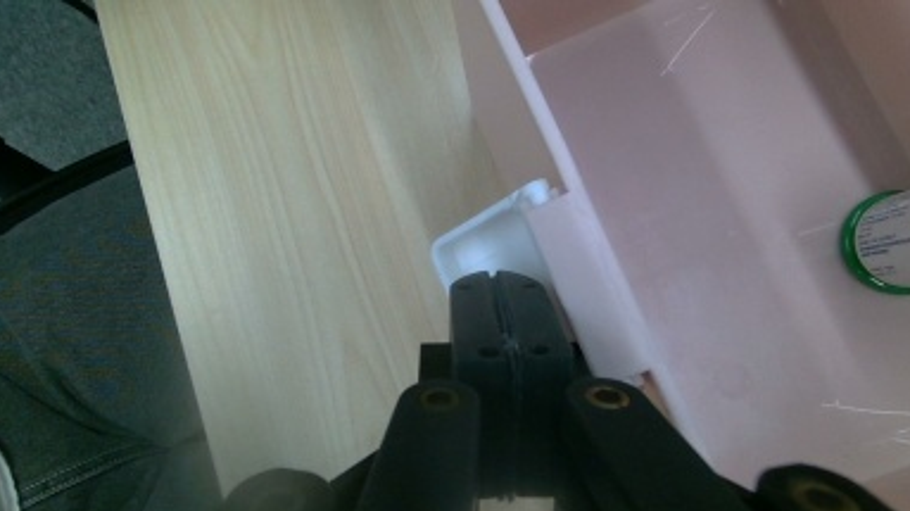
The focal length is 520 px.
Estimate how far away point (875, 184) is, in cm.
19.8
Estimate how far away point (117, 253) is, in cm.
31.1
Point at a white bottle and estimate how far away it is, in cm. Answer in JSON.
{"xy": [904, 238], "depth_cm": 17.4}
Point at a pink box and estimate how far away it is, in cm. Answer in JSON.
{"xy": [659, 188], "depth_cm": 20.7}
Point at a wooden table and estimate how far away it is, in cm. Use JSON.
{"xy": [276, 215], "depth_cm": 22.8}
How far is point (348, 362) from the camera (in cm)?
21.8
